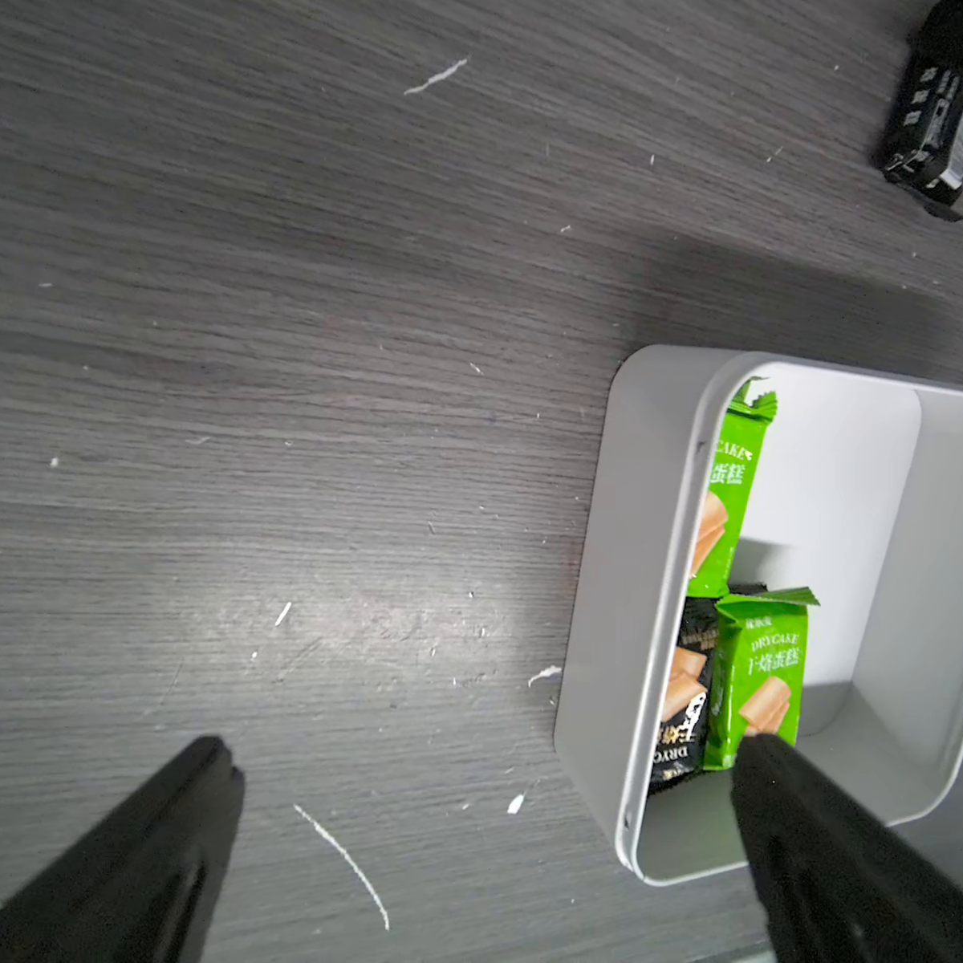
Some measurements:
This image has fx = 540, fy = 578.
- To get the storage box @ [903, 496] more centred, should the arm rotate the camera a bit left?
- no
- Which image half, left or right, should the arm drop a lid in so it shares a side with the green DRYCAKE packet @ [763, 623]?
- right
